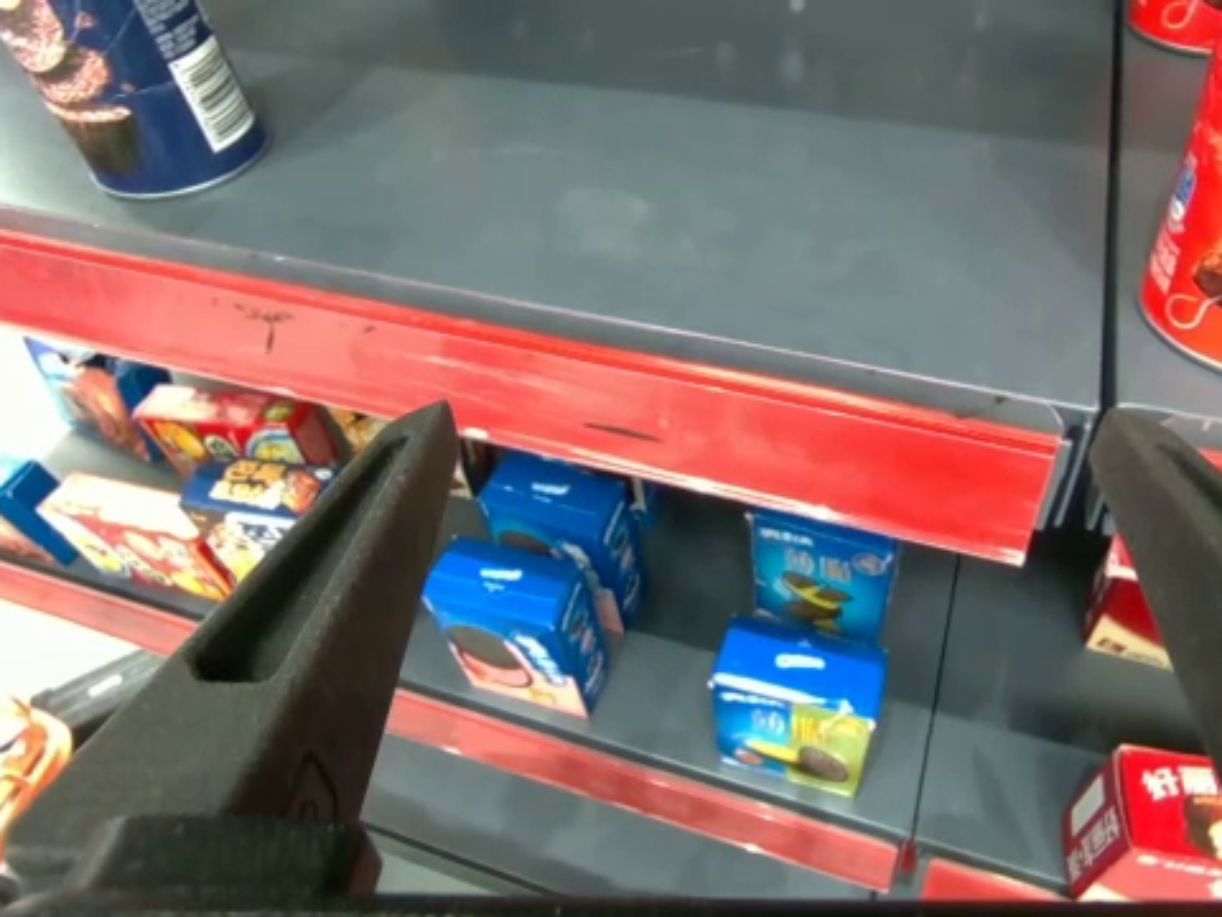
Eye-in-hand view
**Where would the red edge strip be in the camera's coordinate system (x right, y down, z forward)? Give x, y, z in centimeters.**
(-3.3, 25.3, 61.3)

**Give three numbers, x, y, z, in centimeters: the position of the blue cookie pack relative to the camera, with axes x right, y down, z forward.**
(4.3, 13.6, 49.9)

